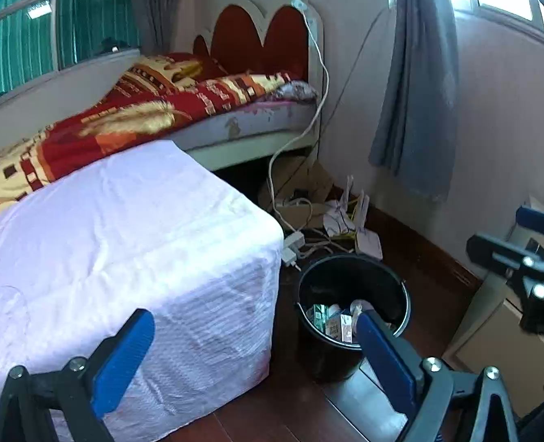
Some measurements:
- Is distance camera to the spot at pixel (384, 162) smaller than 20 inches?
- no
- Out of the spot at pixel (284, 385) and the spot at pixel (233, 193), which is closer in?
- the spot at pixel (233, 193)
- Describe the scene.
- A white cloth covers a large surface on the left, with a bed and a patterned red and yellow blanket behind it. A black bin holding a few small items stands on the floor, near a tangle of white cables and chargers. Blue and black gripper parts show at the edges of the photo.
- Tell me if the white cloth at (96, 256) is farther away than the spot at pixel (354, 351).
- no
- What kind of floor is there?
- The floor is dark reddish-brown and shiny, with visible seams.
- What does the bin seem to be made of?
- Black plastic
